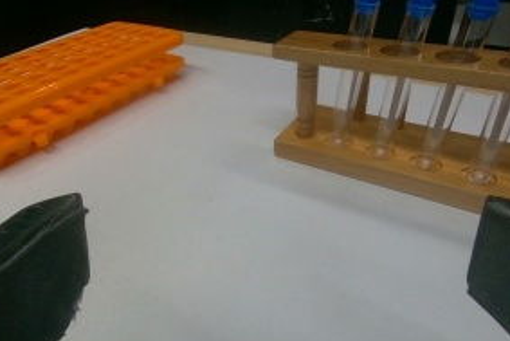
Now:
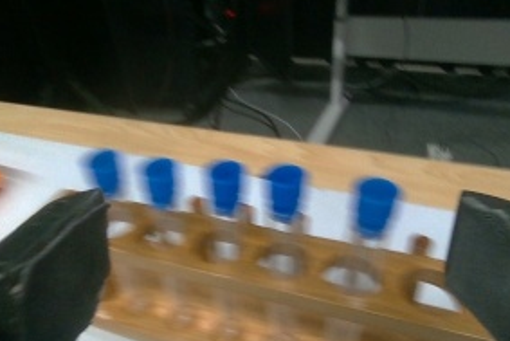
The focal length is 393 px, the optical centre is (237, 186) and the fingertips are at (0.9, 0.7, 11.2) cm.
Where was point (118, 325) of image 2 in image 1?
[317, 155]
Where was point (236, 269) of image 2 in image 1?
[483, 66]
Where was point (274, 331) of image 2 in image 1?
[474, 168]
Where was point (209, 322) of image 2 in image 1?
[407, 155]
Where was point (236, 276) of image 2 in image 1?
[485, 70]
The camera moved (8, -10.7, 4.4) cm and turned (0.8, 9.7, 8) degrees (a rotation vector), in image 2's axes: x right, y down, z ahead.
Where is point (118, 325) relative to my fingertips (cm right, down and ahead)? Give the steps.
Same point in image 1: (317, 155)
Lens distortion: small
Without the rotation = (317, 155) rotated by (-0.8, -9.7, -8) degrees = (245, 155)
Shift in y = 155 - 325 = -170 px
Pixels from centre = 155 - 186 = -31 px
Depth = (focal length × move down - pixels from centre × move ahead) / shift = (393 × (-10.7) - (-31) × 4.4) / (-170) = (-4205.1 - (-136.4)) / (-170) = -4068.7 / (-170) = 23.9 cm
Right of the camera = (x - centre x) × depth / focal length = (118 - 237) × 23.9 / 393 = -7.2 cm
Down from the camera = (y - centre y) × depth / focal length = (325 - 186) × 23.9 / 393 = 8.5 cm
From the fingertips = (right, down, depth) - fingertips = (-7.2, 8.5, 23.9) - (0.9, 0.7, 11.2) = (-8.1, 7.8, 12.7) cm
Would closing now pinch that exact spot? no
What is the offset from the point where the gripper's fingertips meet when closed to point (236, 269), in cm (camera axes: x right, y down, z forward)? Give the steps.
Same point in image 1: (483, 66)
Lens distortion: small
Without the rotation = (483, 66) rotated by (-0.8, -9.7, -8) degrees = (381, 55)
Shift in y = 55 - 269 = -214 px
Pixels from centre = 55 - 186 = -131 px
Depth = (focal length × move down - pixels from centre × move ahead) / shift = (393 × (-10.7) - (-131) × 4.4) / (-214) = (-4205.1 - (-576.4)) / (-214) = -3628.7 / (-214) = 17.0 cm
Right of the camera = (x - centre x) × depth / focal length = (236 - 237) × 17.0 / 393 = 0.0 cm
Down from the camera = (y - centre y) × depth / focal length = (269 - 186) × 17.0 / 393 = 3.6 cm
From the fingertips = (right, down, depth) - fingertips = (0.0, 3.6, 17.0) - (0.9, 0.7, 11.2) = (-0.9, 2.9, 5.8) cm
Would closing now pinch that exact spot? no
